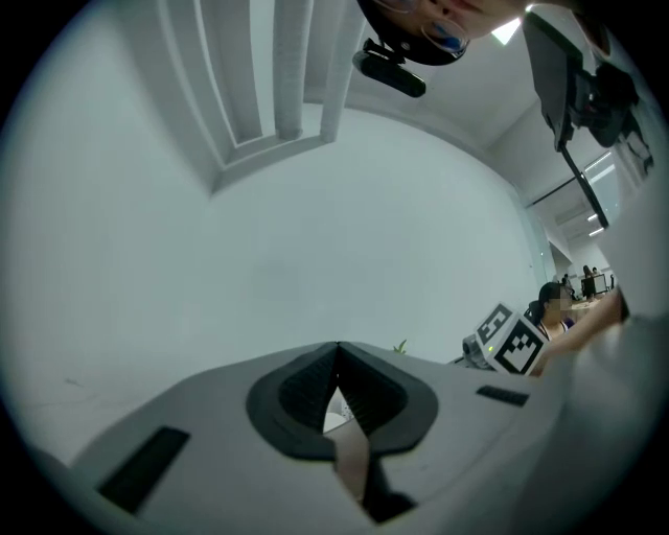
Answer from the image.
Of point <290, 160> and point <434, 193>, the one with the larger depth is point <434, 193>.
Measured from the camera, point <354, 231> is 560 mm away.
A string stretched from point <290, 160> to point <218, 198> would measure 337 mm.
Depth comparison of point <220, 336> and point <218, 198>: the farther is point <218, 198>.
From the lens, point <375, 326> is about 484 mm away.
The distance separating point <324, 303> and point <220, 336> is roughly 344 mm.
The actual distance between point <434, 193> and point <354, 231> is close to 546 mm.
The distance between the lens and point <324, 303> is 477 mm.
